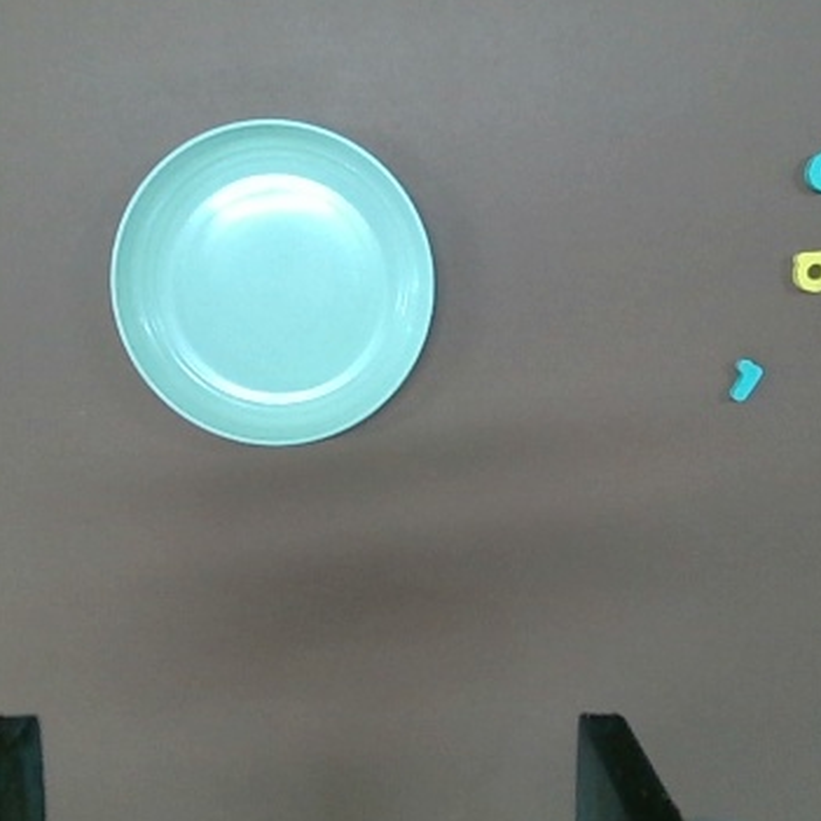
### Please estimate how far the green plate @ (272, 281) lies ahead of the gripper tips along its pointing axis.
41.4 centimetres.

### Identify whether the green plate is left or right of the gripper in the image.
Left.

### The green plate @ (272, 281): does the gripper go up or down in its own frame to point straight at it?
Up.

